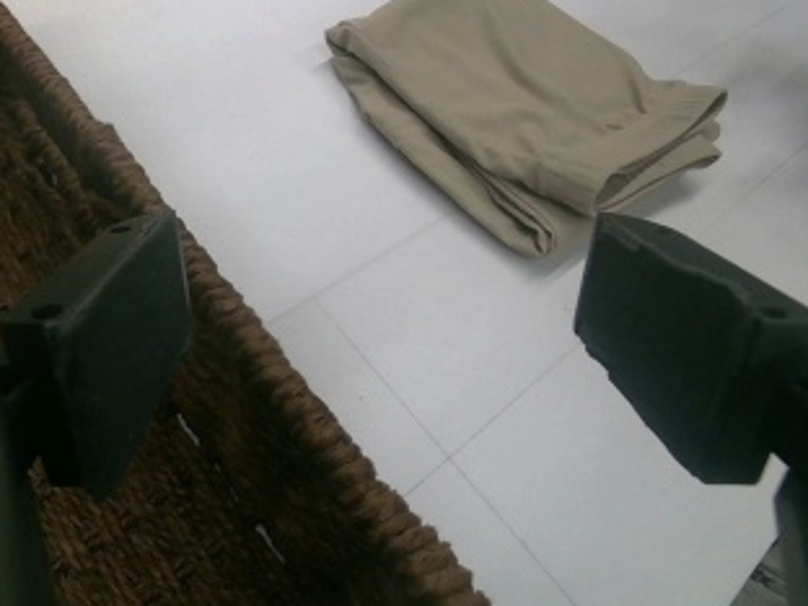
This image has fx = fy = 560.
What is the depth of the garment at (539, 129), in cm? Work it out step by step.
Physical size ≈ 19.5 cm
Edge pixels: (336, 26), (650, 186)
Apparent size = sqrt((650 - 336)^2 + (186 - 26)^2) = 352 px
Depth = focal length * physical size / apparent size = 560 * 19.5 / 352 = 31.0 cm
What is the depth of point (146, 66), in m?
0.324
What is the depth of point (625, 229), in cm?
9.6
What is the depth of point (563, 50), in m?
0.355
